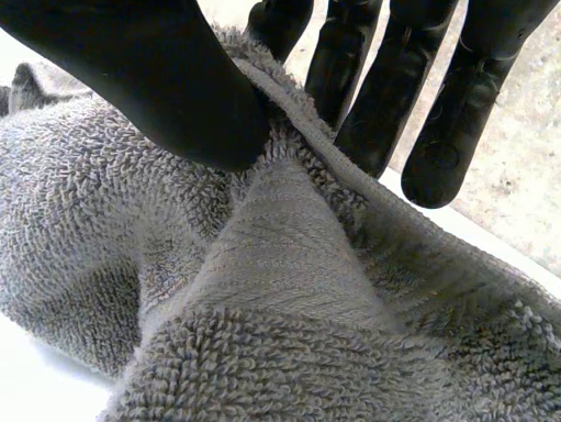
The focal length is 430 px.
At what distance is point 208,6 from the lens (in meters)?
0.91

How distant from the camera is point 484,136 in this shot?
0.61 meters

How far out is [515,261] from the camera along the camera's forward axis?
59.8 centimetres

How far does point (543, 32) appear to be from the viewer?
0.54 meters

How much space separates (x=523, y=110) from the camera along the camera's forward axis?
22.66 inches

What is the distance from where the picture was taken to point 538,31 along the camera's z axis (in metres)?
0.54

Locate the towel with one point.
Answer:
(276, 319)
